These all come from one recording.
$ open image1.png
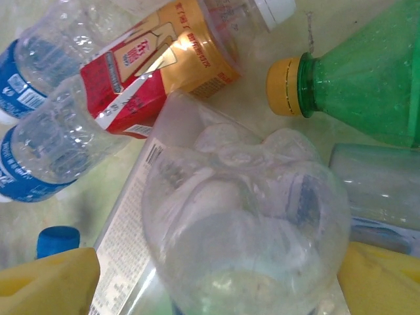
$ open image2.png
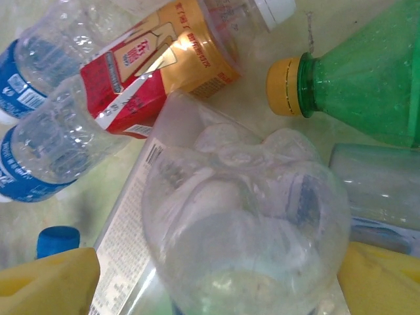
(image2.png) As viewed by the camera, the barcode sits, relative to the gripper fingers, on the left.
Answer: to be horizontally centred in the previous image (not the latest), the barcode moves right.
